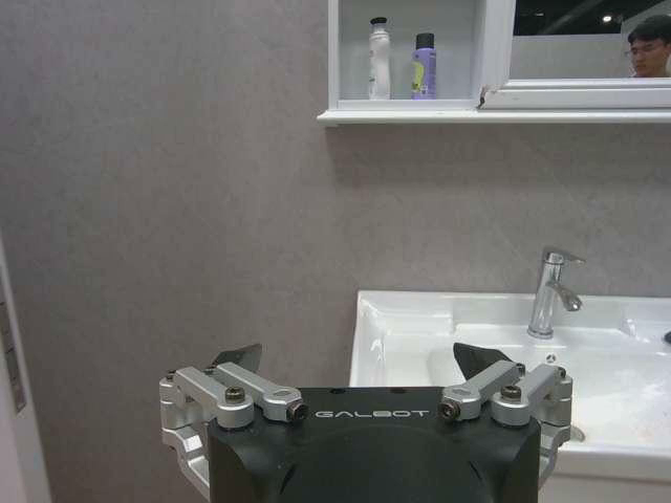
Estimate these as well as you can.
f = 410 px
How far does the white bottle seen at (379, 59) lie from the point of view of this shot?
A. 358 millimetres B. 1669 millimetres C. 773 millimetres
C
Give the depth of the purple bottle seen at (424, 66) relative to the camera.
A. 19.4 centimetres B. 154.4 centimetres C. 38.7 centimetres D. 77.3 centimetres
D
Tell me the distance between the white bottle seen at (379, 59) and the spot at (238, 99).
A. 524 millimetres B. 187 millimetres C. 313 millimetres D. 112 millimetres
C
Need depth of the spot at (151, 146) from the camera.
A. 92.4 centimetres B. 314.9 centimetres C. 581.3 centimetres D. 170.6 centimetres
A
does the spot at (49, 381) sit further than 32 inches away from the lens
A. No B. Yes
B
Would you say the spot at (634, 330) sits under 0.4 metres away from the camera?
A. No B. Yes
A
